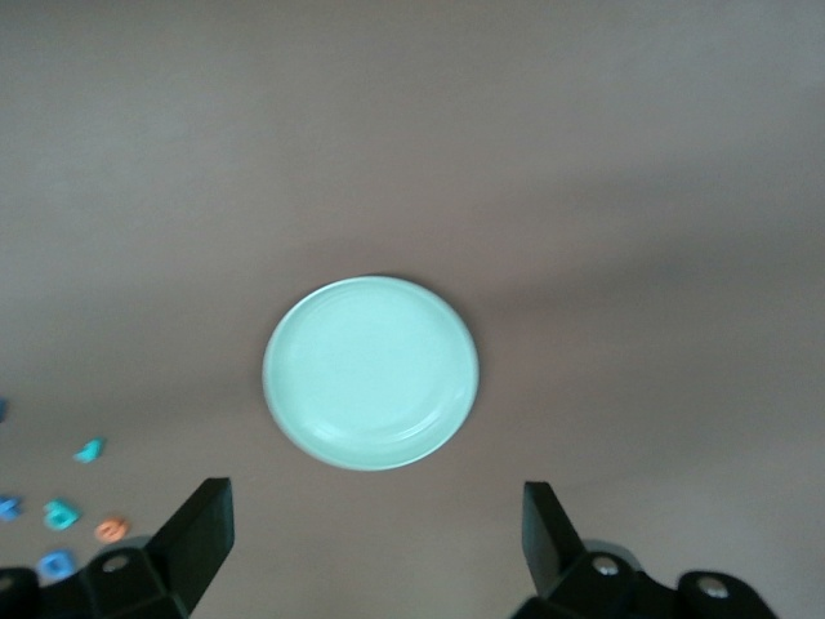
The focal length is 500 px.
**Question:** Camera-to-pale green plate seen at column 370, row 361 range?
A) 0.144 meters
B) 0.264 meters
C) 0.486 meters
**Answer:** C) 0.486 meters

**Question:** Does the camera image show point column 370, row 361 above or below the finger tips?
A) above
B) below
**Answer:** A) above

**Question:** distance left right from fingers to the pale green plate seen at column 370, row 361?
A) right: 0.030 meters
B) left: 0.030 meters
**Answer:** B) left: 0.030 meters

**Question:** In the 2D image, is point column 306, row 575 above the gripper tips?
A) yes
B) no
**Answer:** B) no

